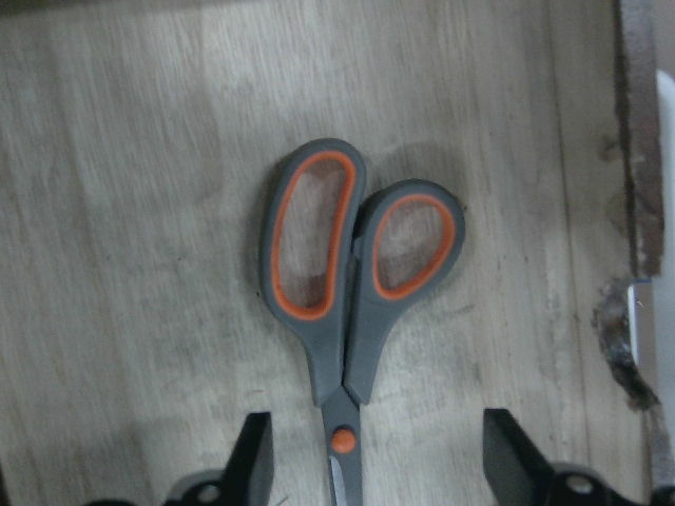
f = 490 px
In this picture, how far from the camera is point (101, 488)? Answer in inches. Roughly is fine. Roughly 8 in.
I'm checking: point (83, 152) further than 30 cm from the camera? No.
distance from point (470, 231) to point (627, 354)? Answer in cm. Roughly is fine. Roughly 7 cm.
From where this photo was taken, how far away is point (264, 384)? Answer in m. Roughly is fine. Roughly 0.20 m.
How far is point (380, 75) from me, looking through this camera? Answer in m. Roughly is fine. Roughly 0.19 m.
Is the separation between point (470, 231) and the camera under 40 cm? Yes.
